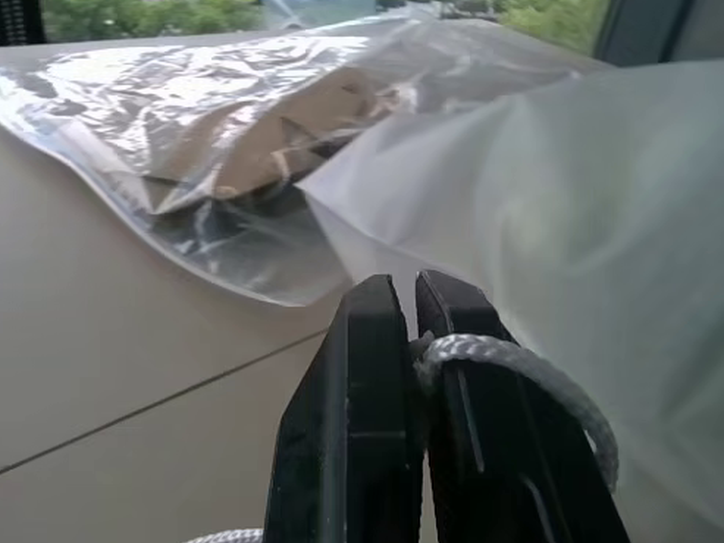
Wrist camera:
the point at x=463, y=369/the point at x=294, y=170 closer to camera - The point at x=463, y=369.
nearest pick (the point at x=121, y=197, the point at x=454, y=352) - The point at x=454, y=352.
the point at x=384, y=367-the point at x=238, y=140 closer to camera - The point at x=384, y=367.
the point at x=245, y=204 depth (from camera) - 24.4 cm.
